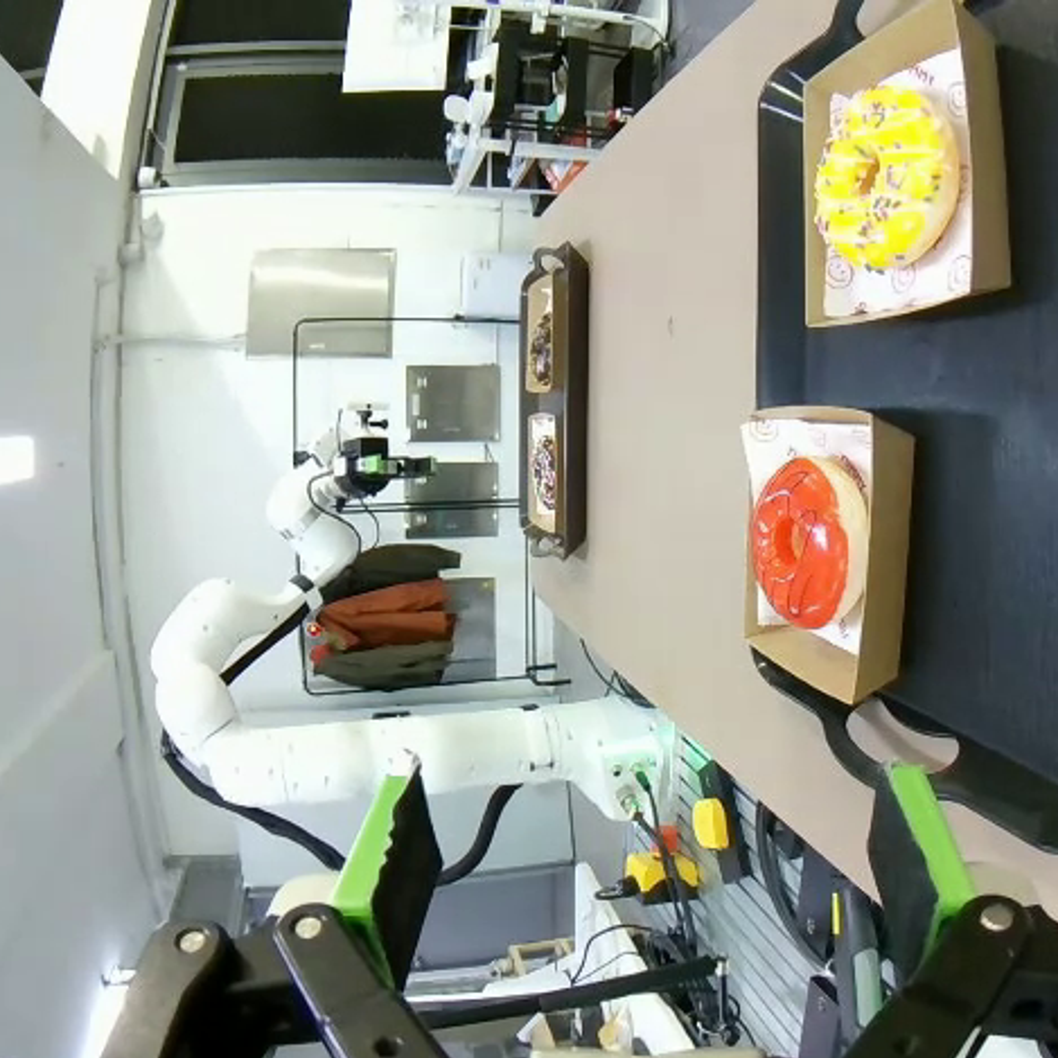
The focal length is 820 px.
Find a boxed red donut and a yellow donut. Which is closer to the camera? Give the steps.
Boxed red donut: at (829, 468), depth: about 41.6 cm
Yellow donut: at (885, 190), depth: about 34.7 cm
Depths: 34.7 < 41.6
Closer to the camera: yellow donut
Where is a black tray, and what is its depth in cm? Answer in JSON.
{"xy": [1020, 384], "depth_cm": 31.9}
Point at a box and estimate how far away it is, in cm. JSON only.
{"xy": [849, 677], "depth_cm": 41.1}
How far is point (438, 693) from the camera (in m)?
4.378
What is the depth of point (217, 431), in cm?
389.1
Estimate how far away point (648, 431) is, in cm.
76.6
